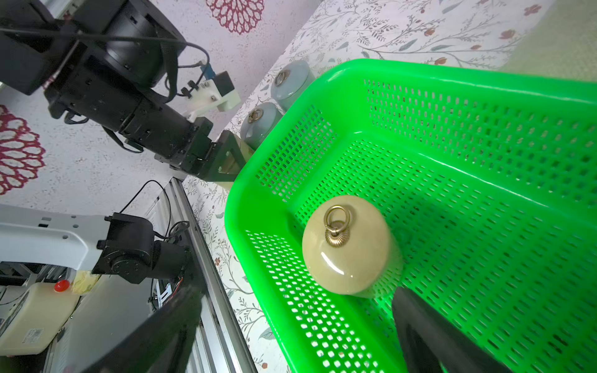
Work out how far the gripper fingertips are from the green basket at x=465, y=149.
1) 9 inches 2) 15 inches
1
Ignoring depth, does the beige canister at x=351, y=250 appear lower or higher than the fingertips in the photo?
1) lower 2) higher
2
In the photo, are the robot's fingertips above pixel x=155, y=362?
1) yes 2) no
1
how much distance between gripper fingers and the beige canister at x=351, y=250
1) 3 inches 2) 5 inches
1
